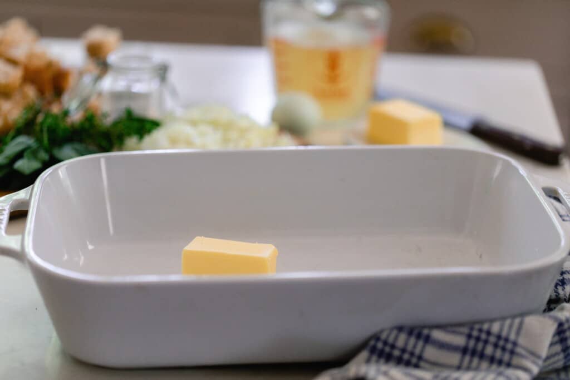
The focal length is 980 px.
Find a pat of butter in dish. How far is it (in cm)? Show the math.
Position in the image: (227, 258)
Opposite edges: (182, 257), (276, 258)
Size in the image = √((276 - 182)² + (258 - 257)²) = 94 px
True size ≈ 5.7 cm
Distance = focal length · true size / size in the image = 980 · 5.7 / 94 = 59.4 cm
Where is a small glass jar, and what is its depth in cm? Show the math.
Position in the image: (136, 87)
Opposite edges: (101, 79), (175, 95)
Size in the image = √((175 - 101)² + (95 - 79)²) = 76 px
True size ≈ 6.5 cm
Distance = focal length · true size / size in the image = 980 · 6.5 / 76 = 83.8 cm
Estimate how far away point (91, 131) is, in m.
0.750
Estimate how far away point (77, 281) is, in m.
0.540
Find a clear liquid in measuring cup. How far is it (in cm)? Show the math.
Position in the image: (327, 64)
Opposite edges: (268, 36), (373, 88)
Size in the image = √((373 - 268)² + (88 - 36)²) = 117 px
True size ≈ 10.8 cm
Distance = focal length · true size / size in the image = 980 · 10.8 / 117 = 90.5 cm
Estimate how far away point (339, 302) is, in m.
0.551
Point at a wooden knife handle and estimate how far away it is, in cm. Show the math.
Position in the image: (519, 143)
Opposite edges: (473, 127), (561, 159)
Size in the image = √((561 - 473)² + (159 - 127)²) = 94 px
True size ≈ 8.3 cm
Distance = focal length · true size / size in the image = 980 · 8.3 / 94 = 86.5 cm
